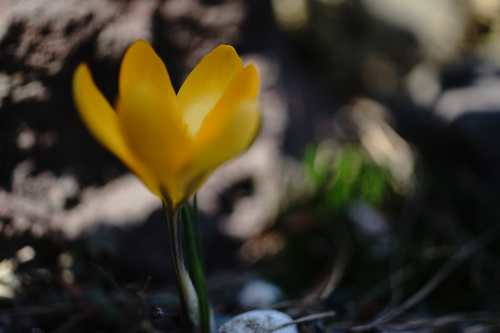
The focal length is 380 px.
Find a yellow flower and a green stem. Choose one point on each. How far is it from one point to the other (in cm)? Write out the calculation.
Yellow flower: pixel (172, 118), depth ≈ 7.8 cm
Green stem: pixel (181, 265), depth ≈ 9.4 cm
Difference across the image ≈ 3.5 cm
Depth difference = 9.4 − 7.8 = 1.6 cm
Distance = √(difference across the image² + depth difference²) = √(3.5² + 1.6²) = 3.8 cm
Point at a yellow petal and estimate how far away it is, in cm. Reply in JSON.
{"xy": [104, 121], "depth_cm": 8.0}
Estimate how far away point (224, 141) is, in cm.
7.6
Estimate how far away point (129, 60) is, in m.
0.089
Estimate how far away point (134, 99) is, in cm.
7.5
